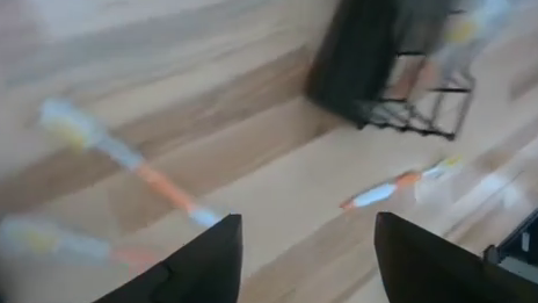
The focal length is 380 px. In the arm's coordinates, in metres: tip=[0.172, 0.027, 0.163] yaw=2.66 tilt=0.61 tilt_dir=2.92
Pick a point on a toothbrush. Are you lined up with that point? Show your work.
Toothbrush: pixel (64, 120)
Going straight down, the gripper lands at: (146, 145)
Error right in the picture ~ -0.048 m
Error up in the picture ~ 0.020 m
Picture right, in the arm's axes = (cos(yaw), sin(yaw)) = (cos(2.66), sin(2.66)) = (-0.886, 0.463)
Picture up, in the arm's axes = (-sin(yaw), cos(yaw)) = (-0.463, -0.886)
Move = error right * picture right + error up * picture up = -0.048 * (-0.886, 0.463) + 0.020 * (-0.463, -0.886) = (0.033, -0.040) m
New position = tip + move = (0.172, 0.027) + (0.033, -0.040) = (0.205, -0.013) m
Length of the move = sqrt(0.033**2 + (-0.040)**2) = 0.052 m
Lined up (within 0.02 m)? 0.052 >= 0.02, so no
